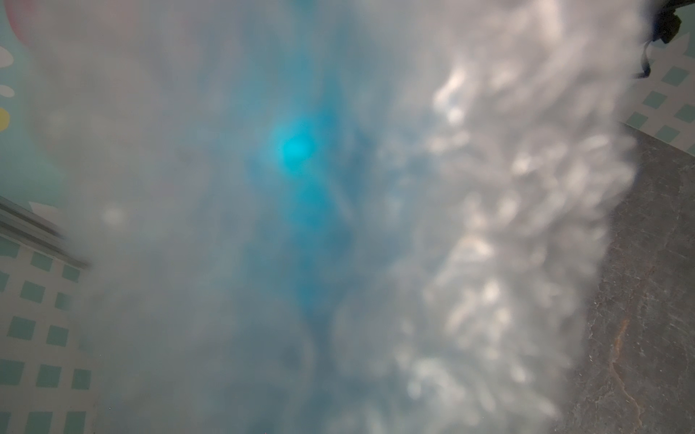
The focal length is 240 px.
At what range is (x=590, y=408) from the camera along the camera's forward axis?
0.295m

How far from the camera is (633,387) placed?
0.301 m

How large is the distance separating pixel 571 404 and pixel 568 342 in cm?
7.0

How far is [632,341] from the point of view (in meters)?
0.327

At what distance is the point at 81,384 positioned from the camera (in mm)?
367

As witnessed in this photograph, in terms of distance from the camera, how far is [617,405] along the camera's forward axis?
29.4 cm

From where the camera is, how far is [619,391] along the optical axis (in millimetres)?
301

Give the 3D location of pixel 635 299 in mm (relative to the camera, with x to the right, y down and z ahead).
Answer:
(415, 122, 353)

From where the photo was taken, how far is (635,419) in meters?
0.286

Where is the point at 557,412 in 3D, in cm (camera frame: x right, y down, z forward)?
(25.3, 23.2, 29.6)

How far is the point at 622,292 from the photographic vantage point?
36.0cm

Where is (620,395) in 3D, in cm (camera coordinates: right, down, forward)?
(33.3, 21.4, 29.9)

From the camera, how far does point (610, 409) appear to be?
0.293 meters
